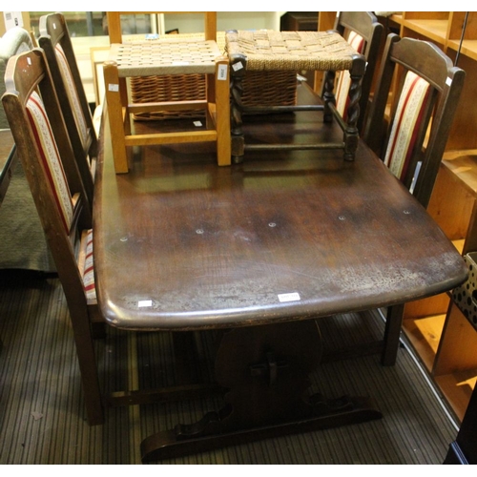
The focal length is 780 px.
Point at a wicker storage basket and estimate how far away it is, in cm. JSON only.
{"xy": [197, 87], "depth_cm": 224.6}
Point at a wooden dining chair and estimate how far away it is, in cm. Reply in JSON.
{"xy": [411, 128], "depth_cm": 210.7}
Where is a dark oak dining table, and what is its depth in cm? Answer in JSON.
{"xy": [259, 264], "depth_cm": 168.1}
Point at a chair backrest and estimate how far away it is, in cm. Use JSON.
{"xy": [71, 93], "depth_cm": 239.2}
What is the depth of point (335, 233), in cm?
177.1
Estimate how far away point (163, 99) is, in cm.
223.6
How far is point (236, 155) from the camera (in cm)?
203.2
